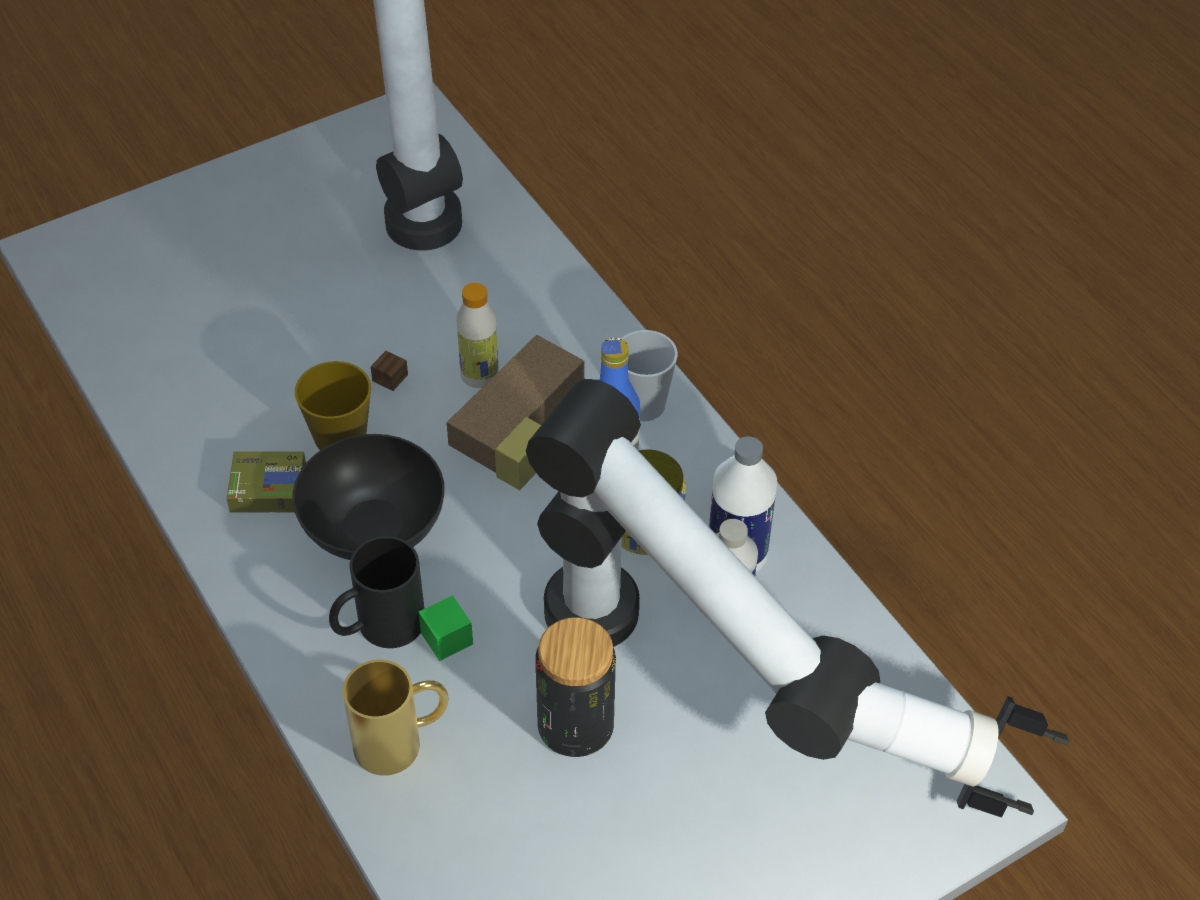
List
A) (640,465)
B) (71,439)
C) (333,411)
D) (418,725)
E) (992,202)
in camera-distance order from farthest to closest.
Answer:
(992,202) > (71,439) > (333,411) > (418,725) > (640,465)

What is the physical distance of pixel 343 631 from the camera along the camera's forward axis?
199.3 cm

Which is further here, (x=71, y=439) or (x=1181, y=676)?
(x=71, y=439)

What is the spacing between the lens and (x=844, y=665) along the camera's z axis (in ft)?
5.757

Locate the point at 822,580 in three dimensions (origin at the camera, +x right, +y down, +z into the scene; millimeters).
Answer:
(252, 148, 2088)

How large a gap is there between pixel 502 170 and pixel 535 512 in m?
0.592

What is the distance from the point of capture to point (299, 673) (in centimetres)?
200.3

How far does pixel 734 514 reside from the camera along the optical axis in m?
2.004

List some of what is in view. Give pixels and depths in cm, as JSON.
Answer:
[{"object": "bowl", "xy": [368, 493], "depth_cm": 215.4}]

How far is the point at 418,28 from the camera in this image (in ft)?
7.174

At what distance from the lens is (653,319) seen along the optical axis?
10.983 feet

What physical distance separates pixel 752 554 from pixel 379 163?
75.5 centimetres

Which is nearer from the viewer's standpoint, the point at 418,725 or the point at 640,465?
the point at 640,465

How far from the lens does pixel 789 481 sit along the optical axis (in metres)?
3.112

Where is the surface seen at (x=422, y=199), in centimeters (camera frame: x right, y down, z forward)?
(-22.7, -32.1, 235.6)

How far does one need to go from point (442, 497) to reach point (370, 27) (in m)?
2.053

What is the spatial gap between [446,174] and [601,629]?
75.4 centimetres

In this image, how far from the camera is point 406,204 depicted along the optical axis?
92.29 inches
